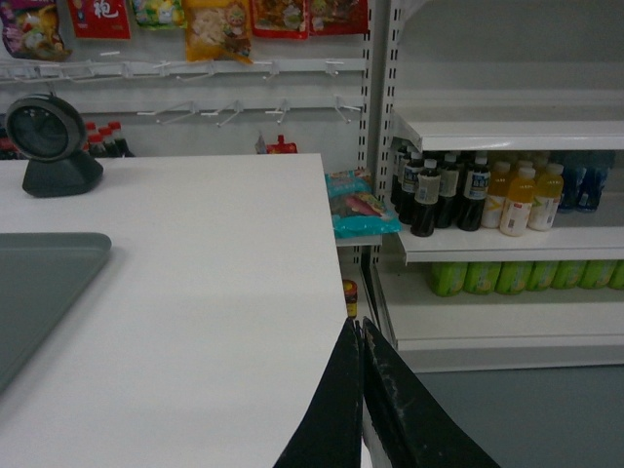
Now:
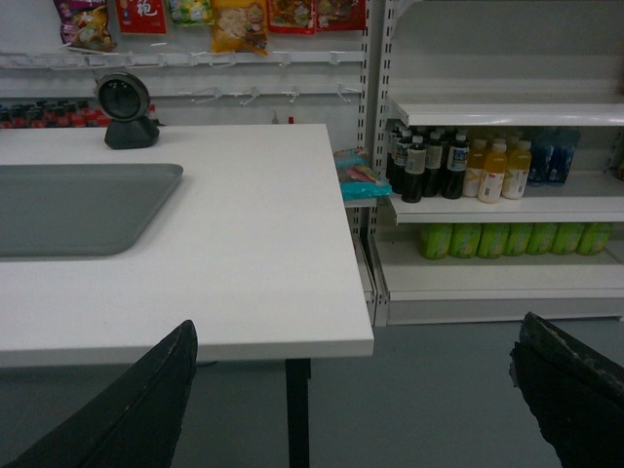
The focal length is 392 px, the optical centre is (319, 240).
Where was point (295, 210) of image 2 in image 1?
[271, 322]
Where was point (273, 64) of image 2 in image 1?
[259, 74]
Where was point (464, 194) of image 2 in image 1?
[484, 225]
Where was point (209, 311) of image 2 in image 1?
out of view
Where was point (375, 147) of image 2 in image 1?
[379, 168]
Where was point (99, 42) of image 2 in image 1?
[50, 49]
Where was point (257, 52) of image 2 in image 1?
[240, 60]
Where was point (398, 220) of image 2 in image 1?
[407, 259]
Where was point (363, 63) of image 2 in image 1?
[364, 73]
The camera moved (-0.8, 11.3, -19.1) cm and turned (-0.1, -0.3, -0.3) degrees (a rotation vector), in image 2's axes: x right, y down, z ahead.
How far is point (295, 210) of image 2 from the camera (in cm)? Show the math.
In image 1: (271, 322)
Lens distortion: small
With the camera's turn undone = (271, 322) rotated by (0.1, 0.3, 0.3) degrees = (273, 321)
Shift in y = 321 - 210 = 111 px
Pixels from centre = 321 - 240 = 81 px
Depth = (focal length * move down - pixels from centre * move ahead) / shift = (392 * 11.3 - 81 * (-19.1)) / 111 = (4429.6 - (-1547.1)) / 111 = 5976.7 / 111 = 53.8 cm
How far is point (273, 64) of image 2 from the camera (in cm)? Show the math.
In image 1: (259, 74)
Lens distortion: small
With the camera's turn undone = (259, 74) rotated by (0.1, 0.3, 0.3) degrees = (262, 73)
Shift in x = 262 - 273 = -11 px
Pixels from centre = 262 - 319 = -57 px
Depth = (focal length * move right - pixels from centre * move ahead) / shift = (392 * (-0.8) - (-57) * (-19.1)) / (-11) = (-313.6 - 1088.7) / (-11) = -1402.3 / (-11) = 127.5 cm
